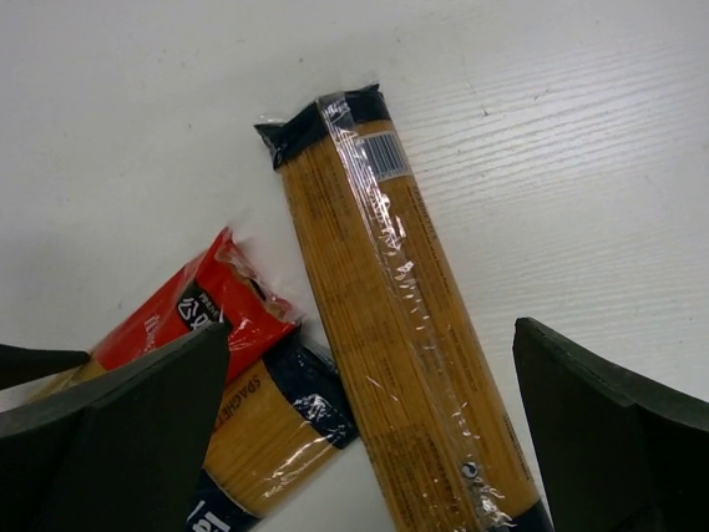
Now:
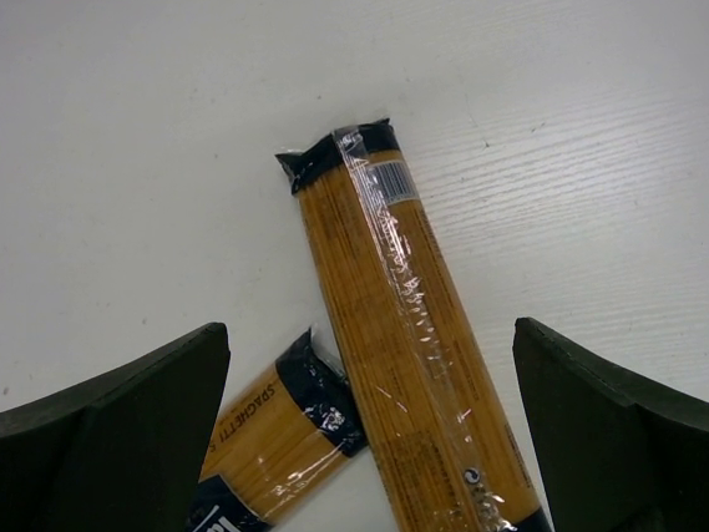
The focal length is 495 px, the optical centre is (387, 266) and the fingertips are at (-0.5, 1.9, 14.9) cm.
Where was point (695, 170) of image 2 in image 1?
out of view
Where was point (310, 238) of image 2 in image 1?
[295, 218]
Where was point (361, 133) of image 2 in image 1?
[348, 102]
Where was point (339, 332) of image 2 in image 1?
[327, 319]
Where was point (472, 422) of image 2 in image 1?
[470, 415]
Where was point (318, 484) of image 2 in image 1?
[308, 476]
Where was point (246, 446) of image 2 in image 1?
[233, 439]
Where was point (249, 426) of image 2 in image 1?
[236, 419]
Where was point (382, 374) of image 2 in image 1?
[374, 364]
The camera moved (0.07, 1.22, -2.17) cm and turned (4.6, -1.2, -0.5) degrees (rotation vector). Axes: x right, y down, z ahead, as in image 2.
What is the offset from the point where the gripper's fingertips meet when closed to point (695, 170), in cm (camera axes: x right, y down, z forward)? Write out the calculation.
Same point in image 1: out of view, so can't triangulate
Estimated depth: about 28.9 cm
Right of the camera: about 18.3 cm
Down from the camera: about -5.7 cm
Offset = (right, down, depth) - fingertips = (18.3, -5.7, 28.9) - (-0.5, 1.9, 14.9) = (18.8, -7.6, 14.0) cm
Between the fingers? no
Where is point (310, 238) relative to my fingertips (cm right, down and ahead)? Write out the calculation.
Same point in image 1: (295, 218)
Lens distortion: small
Without the rotation = (295, 218) rotated by (-4.6, 1.2, 0.5) degrees = (306, 257)
Disparity in y = 257 - 238 = 19 px
Pixels from centre = 257 - 266 = -9 px
Depth = (focal length * move down - pixels from centre * move ahead) / disparity = (495 * 1.22 - (-9) * (-2.17)) / 19 = (603.9 - 19.53) / 19 = 584.37 / 19 = 30.8 cm
Right of the camera = (x - centre x) * depth / focal length = (310 - 387) * 30.8 / 495 = -4.8 cm
Down from the camera = (y - centre y) * depth / focal length = (238 - 266) * 30.8 / 495 = -1.7 cm
Offset = (right, down, depth) - fingertips = (-4.8, -1.7, 30.8) - (-0.5, 1.9, 14.9) = (-4.3, -3.6, 15.9) cm
Between the fingers? no
